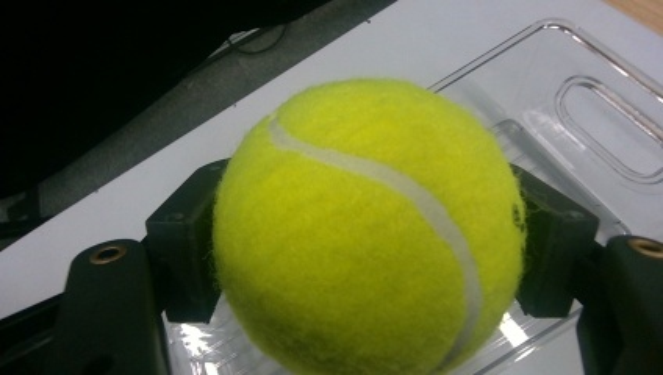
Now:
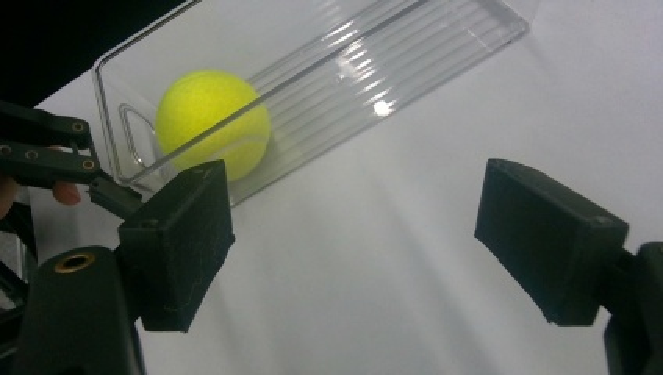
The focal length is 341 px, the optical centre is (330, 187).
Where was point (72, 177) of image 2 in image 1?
moved
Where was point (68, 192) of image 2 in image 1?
moved
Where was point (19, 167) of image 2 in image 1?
moved
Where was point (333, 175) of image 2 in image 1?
out of view
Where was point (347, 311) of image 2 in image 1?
out of view
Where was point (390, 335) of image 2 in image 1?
out of view
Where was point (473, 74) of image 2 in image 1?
hidden
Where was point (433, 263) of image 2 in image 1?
out of view
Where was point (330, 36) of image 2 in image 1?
hidden
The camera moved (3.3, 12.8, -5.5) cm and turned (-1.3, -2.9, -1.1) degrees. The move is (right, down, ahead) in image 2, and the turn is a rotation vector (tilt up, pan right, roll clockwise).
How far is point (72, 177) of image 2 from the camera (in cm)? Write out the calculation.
Same point in image 1: it moved, so can't triangulate
Depth ~ 17.5 cm
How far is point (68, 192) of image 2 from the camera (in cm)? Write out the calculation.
Same point in image 1: it moved, so can't triangulate
Depth ~ 18.9 cm
